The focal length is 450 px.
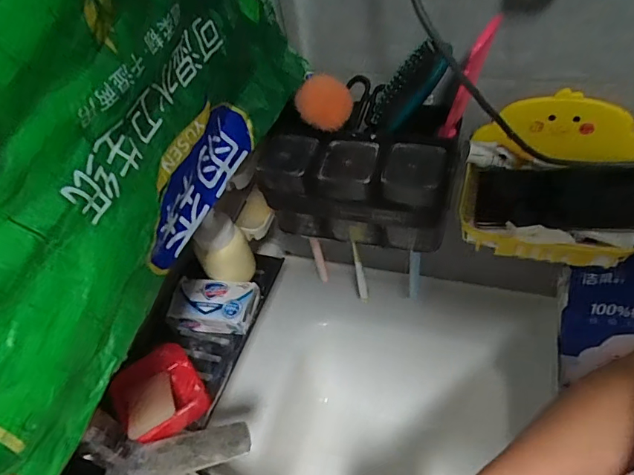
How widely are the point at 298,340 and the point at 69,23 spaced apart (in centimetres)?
58.6

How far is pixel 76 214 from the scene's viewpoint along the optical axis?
0.843ft

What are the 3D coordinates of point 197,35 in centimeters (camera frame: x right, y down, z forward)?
(-9.1, -15.4, 34.9)

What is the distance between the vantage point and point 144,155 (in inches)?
12.00

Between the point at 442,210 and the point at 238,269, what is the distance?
0.263 m

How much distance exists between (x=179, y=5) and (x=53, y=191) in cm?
16.3

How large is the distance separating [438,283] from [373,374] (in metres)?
0.181

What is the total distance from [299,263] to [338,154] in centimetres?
35.8

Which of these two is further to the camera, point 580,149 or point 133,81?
point 580,149

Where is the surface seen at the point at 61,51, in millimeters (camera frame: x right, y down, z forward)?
(-129, -94, 236)

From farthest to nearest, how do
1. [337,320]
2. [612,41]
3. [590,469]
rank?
[337,320]
[612,41]
[590,469]

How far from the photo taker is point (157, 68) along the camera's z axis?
310 mm

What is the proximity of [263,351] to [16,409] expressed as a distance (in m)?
0.529

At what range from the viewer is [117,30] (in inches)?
10.59

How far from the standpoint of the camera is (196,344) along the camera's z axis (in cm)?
56.2

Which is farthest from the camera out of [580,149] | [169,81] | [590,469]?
[580,149]

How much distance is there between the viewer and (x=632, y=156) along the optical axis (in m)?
0.481

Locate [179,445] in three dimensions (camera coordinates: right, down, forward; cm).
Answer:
(-13.7, 20.8, 45.8)

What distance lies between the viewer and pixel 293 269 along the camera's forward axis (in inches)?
32.56

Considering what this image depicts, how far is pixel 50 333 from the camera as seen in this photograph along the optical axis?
245 mm

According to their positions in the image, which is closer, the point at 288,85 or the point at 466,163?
the point at 288,85

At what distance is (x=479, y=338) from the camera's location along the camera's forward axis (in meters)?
0.682
